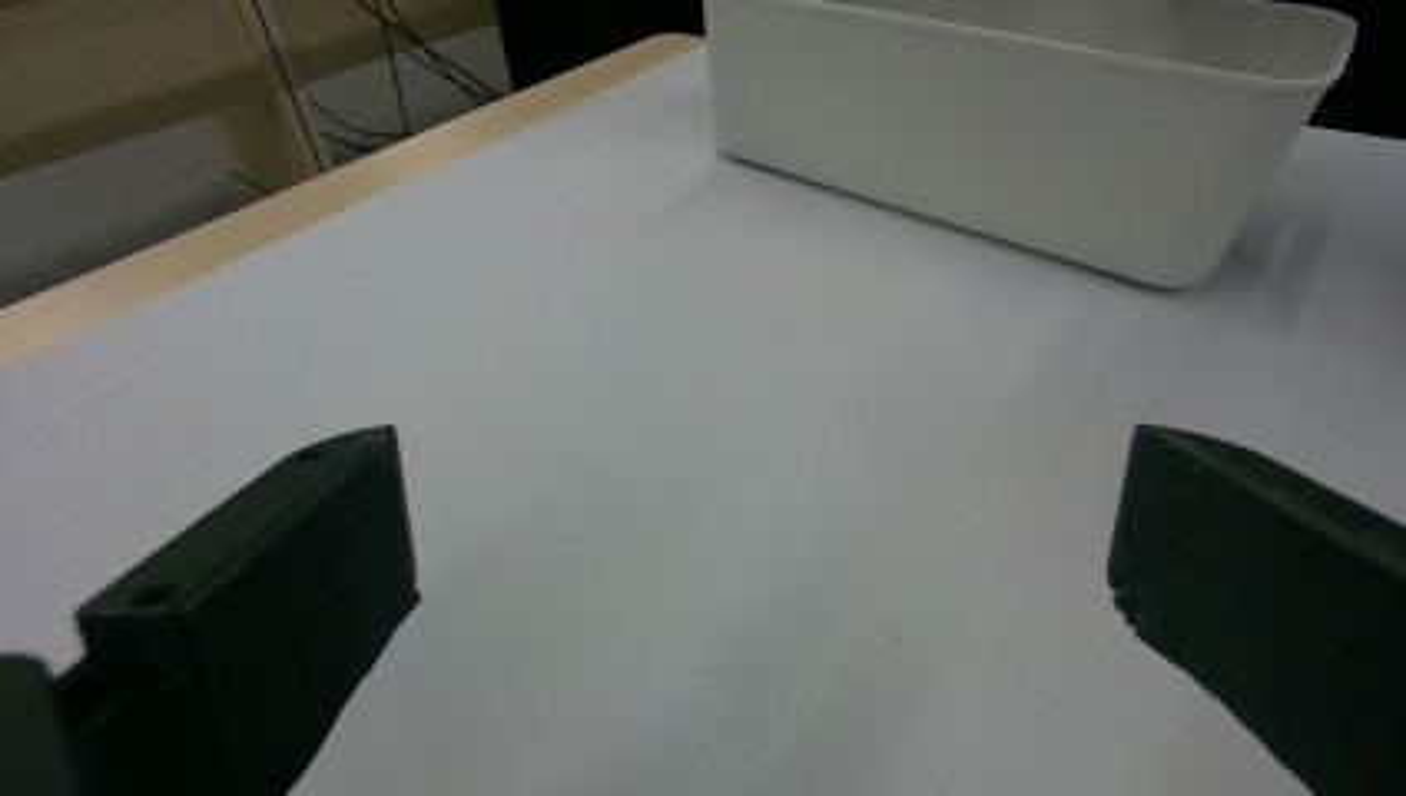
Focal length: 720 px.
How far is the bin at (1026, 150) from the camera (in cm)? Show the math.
Physical size ≈ 26.0 cm
Edges: (721, 144), (1291, 144)
Apparent size = 1291 − 721 = 570 px
Distance = focal length × physical size / apparent size = 720 × 26.0 / 570 = 32.8 cm
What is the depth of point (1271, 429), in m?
0.262
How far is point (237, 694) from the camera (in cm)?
6.2
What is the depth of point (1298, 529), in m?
0.065
